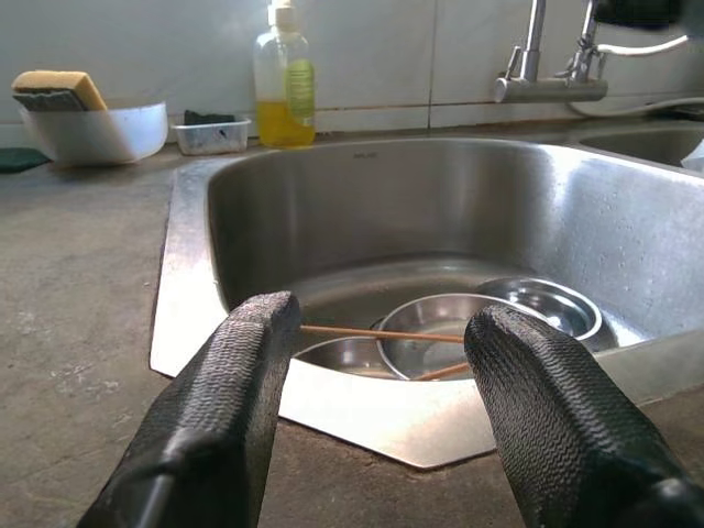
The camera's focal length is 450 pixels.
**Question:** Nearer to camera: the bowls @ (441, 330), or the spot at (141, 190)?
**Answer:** The spot at (141, 190).

